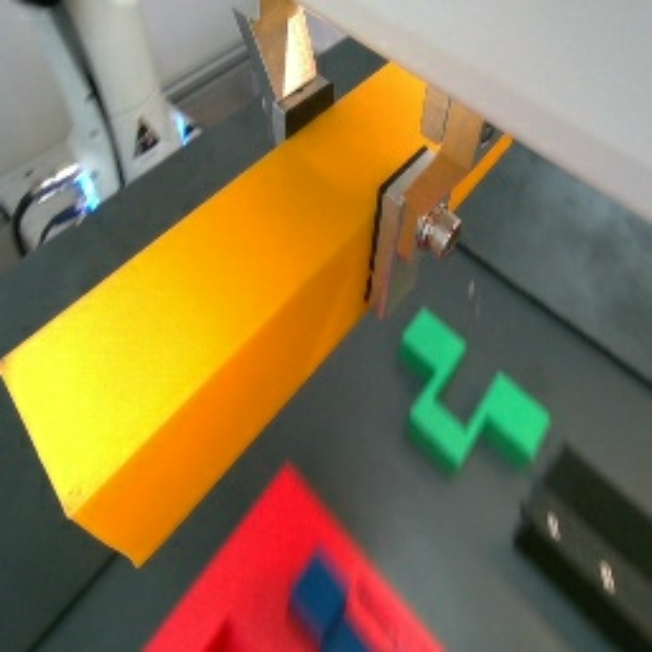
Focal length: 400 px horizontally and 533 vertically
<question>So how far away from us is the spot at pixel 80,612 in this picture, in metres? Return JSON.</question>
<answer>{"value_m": 0.356}</answer>
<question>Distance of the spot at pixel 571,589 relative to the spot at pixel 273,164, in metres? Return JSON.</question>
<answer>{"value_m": 0.384}</answer>
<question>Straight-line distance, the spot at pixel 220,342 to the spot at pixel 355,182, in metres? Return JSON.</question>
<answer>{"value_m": 0.062}</answer>
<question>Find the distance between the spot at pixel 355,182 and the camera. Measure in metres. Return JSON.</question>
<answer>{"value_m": 0.132}</answer>
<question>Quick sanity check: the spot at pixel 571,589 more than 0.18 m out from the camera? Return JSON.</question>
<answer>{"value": true}</answer>
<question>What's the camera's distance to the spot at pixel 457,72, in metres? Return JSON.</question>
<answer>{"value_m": 0.065}</answer>
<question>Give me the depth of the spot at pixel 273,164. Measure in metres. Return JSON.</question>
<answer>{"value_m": 0.135}</answer>
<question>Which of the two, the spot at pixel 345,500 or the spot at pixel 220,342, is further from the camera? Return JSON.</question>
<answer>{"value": "spot at pixel 345,500"}</answer>
